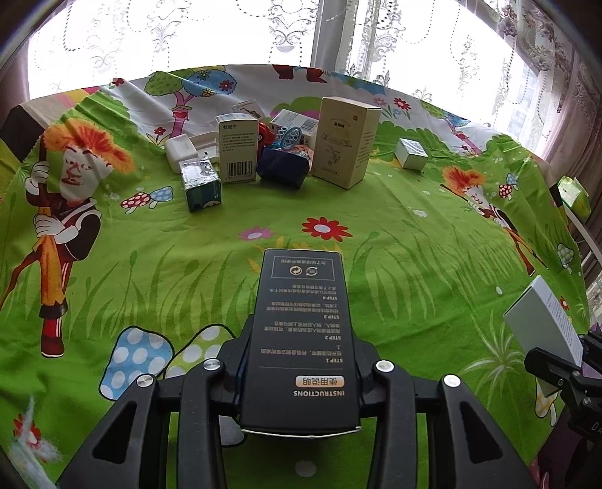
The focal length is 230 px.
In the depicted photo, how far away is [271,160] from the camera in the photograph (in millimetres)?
229

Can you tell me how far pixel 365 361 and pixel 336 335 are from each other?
1.7cm

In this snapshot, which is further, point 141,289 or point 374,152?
point 374,152

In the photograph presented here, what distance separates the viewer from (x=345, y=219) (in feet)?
0.695

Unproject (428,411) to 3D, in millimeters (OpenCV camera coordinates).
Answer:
(47, 59, 58)

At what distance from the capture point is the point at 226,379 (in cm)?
6.7

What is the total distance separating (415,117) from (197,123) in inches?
17.28

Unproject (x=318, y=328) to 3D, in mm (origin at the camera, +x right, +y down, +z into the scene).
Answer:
(7, 31, 82)

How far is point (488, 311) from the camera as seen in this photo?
0.487ft

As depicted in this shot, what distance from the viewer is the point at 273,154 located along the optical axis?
0.229 metres

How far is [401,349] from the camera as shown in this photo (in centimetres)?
12.3

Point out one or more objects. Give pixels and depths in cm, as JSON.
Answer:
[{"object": "green cartoon-print cloth", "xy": [395, 240], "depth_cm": 19.9}]

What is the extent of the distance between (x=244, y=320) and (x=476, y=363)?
163mm

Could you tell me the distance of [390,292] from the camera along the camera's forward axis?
0.504 feet

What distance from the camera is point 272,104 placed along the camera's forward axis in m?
0.354

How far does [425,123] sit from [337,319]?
52.5 cm

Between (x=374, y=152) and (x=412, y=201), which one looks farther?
(x=374, y=152)
